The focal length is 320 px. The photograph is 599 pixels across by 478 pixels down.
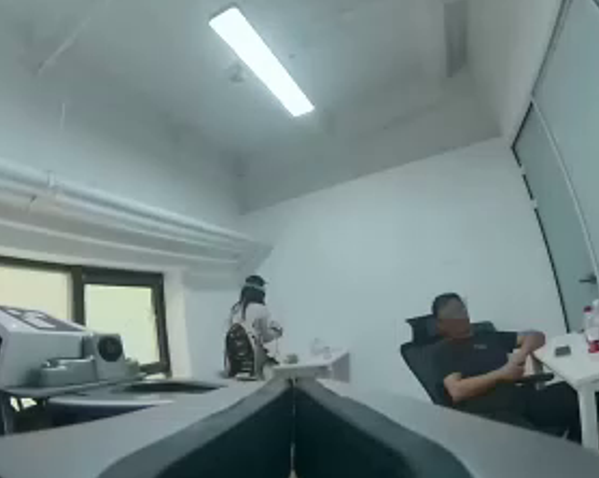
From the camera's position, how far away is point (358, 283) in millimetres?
3286

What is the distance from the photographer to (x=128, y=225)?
84.46 inches

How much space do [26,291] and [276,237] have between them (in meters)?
2.53

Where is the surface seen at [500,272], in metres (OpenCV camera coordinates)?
(1.831, 0.320, 2.716)

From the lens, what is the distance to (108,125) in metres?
2.40

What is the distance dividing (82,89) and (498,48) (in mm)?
3366

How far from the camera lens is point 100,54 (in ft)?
7.07

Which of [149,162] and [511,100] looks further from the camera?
[149,162]

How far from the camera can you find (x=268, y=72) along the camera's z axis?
2031 mm

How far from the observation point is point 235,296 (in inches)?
143.93

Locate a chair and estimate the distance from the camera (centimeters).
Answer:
(423, 367), 176.6 centimeters

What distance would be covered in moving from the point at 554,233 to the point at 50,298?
4013 millimetres

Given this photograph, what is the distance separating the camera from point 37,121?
5.984 ft

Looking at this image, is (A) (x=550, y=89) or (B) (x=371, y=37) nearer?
(A) (x=550, y=89)

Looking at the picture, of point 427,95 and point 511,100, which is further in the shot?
point 427,95

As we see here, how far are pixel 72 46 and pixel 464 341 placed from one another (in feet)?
11.33

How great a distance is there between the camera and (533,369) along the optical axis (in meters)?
1.58

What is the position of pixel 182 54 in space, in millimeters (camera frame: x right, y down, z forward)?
(-981, -1533, 2393)
